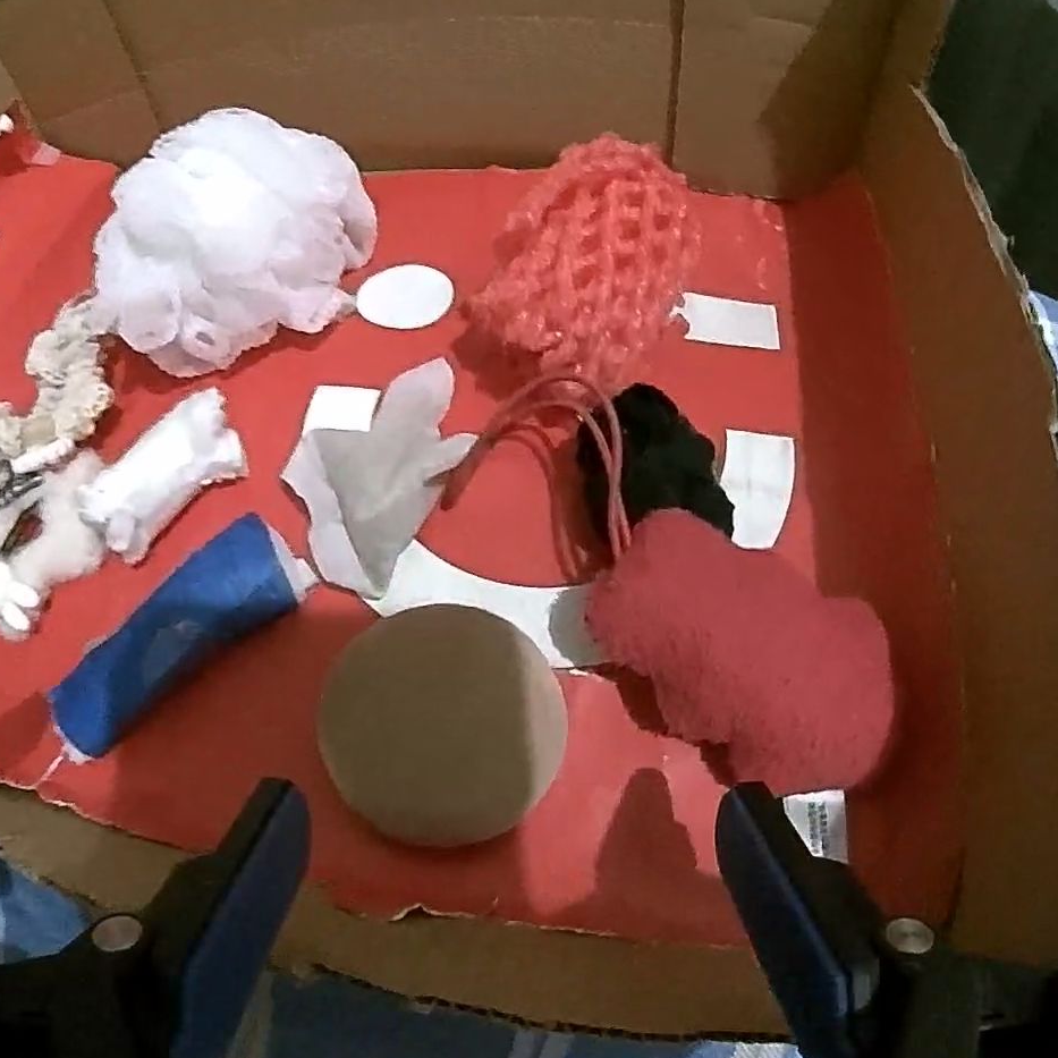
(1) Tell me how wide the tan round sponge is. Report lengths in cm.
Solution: 5.5
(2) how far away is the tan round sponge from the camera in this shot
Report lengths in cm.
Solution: 14.7
